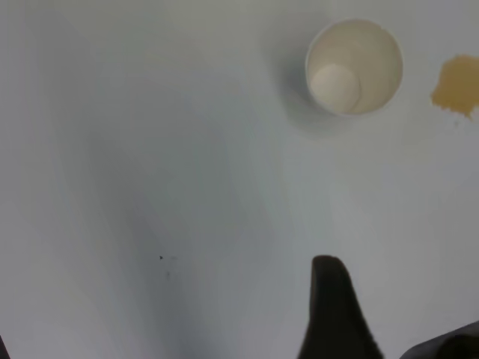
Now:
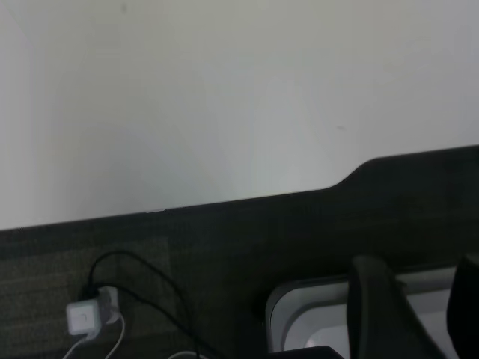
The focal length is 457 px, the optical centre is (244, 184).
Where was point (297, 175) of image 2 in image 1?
out of view
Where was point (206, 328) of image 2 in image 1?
out of view
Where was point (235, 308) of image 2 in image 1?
out of view
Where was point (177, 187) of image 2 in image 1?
out of view
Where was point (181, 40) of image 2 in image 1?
[222, 286]
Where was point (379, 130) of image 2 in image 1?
[415, 318]
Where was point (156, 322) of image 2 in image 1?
out of view
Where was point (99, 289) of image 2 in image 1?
out of view
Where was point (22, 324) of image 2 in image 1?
out of view
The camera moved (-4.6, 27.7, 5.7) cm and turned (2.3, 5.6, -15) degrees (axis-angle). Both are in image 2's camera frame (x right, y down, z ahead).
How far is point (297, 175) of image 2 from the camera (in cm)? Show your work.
Match in image 1: out of view, so can't triangulate
Depth ≈ 48.4 cm
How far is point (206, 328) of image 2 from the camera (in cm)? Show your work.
Match in image 1: out of view, so can't triangulate
Depth ≈ 129.6 cm
